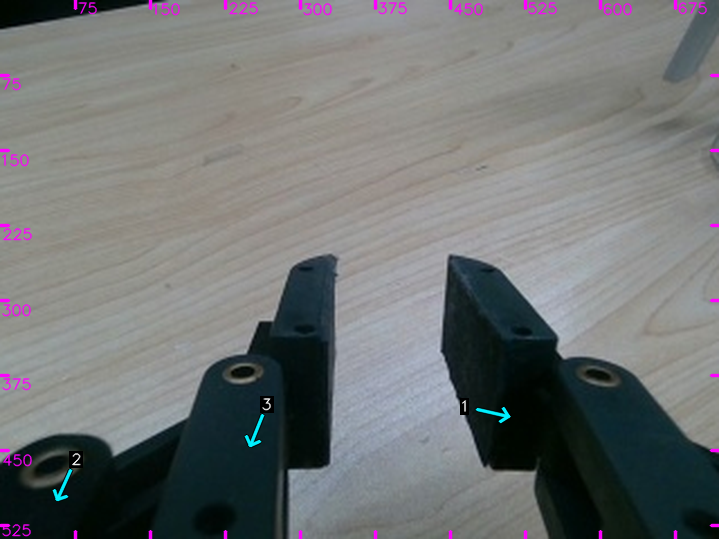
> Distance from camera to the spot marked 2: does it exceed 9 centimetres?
no
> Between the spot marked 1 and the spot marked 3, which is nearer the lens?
the spot marked 3
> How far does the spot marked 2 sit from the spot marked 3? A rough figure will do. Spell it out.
two centimetres
